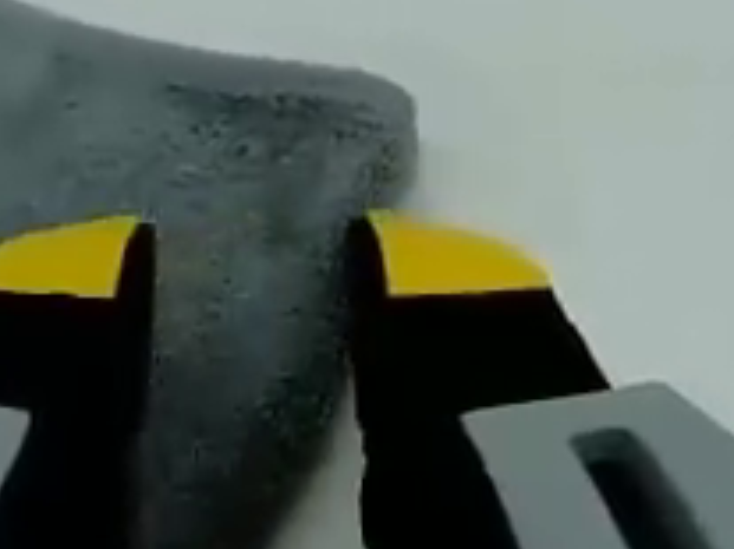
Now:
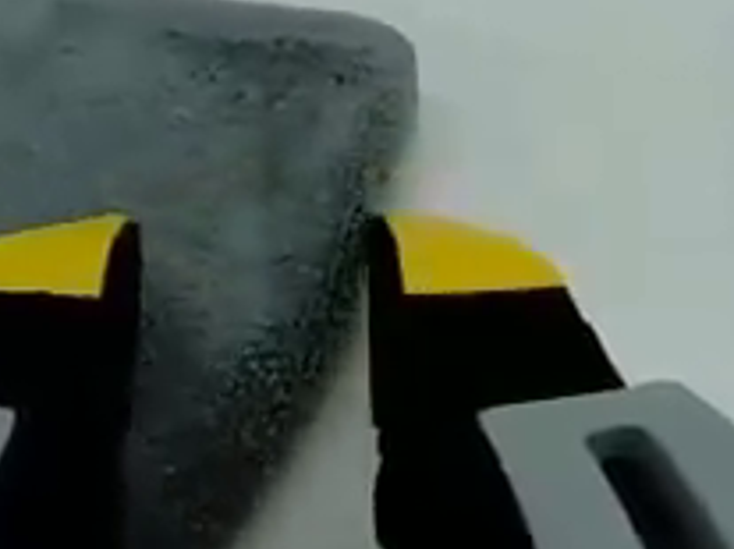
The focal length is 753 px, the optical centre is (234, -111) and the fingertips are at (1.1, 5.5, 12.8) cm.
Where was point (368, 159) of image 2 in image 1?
[370, 211]
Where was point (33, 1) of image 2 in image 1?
[32, 54]
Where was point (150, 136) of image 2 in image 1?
[155, 193]
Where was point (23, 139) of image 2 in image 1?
[27, 199]
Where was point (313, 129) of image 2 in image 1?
[317, 183]
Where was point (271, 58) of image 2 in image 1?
[274, 114]
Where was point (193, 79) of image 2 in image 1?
[195, 135]
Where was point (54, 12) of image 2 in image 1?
[53, 65]
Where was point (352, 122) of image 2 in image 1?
[355, 176]
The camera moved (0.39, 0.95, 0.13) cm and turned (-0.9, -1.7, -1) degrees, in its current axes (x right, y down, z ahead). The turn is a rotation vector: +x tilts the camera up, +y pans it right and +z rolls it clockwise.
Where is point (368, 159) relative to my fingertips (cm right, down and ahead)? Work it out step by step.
Match in image 1: (370, 211)
Lens distortion: too large to triangulate
Depth ≈ 13.3 cm
Right of the camera ≈ 2.5 cm
Down from the camera ≈ 5.1 cm
Offset = (right, down, depth) - fingertips = (2.5, 5.1, 13.3) - (1.1, 5.5, 12.8) = (1.4, -0.4, 0.5) cm
If I closed now, would that point be between the fingertips? maybe
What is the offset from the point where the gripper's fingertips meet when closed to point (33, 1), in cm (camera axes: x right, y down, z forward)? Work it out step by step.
Match in image 1: (32, 54)
Lens distortion: too large to triangulate
Depth ≈ 18.1 cm
Right of the camera ≈ -5.0 cm
Down from the camera ≈ 2.8 cm
Offset = (right, down, depth) - fingertips = (-5.0, 2.8, 18.1) - (1.1, 5.5, 12.8) = (-6.1, -2.7, 5.3) cm
If I closed now, would that point be between the fingertips? no
